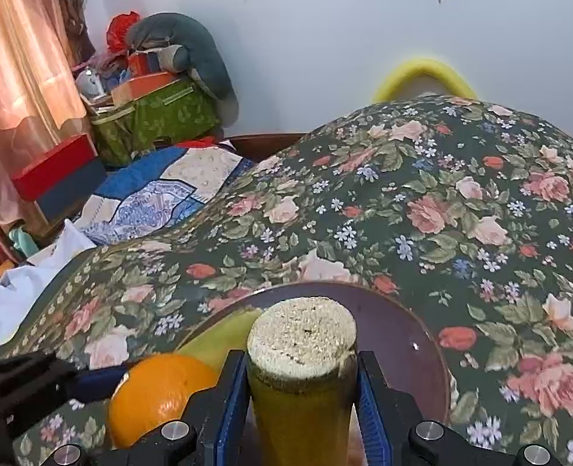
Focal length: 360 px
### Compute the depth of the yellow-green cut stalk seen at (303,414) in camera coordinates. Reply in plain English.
From the look of it, the yellow-green cut stalk seen at (303,414) is 0.101 meters from the camera.

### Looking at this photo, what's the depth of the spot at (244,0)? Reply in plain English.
Looking through the camera, the spot at (244,0) is about 1.339 meters away.

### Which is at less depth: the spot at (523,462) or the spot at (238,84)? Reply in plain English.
Of the spot at (523,462) and the spot at (238,84), the one in front from the camera's view is the spot at (523,462).

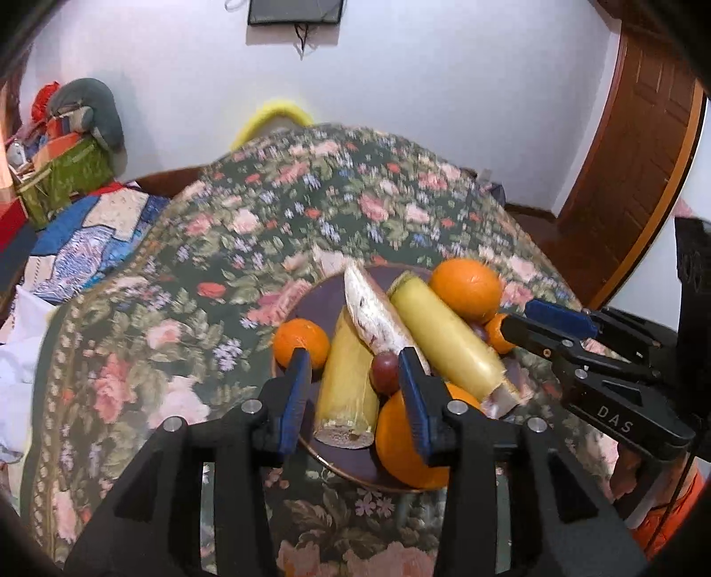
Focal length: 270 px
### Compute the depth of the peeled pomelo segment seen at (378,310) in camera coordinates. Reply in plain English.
From the look of it, the peeled pomelo segment seen at (378,310) is 0.167 meters from the camera.

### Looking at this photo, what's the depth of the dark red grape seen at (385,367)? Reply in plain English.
Looking through the camera, the dark red grape seen at (385,367) is about 0.147 meters away.

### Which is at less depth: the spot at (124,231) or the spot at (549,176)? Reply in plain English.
Of the spot at (124,231) and the spot at (549,176), the one in front from the camera's view is the spot at (124,231).

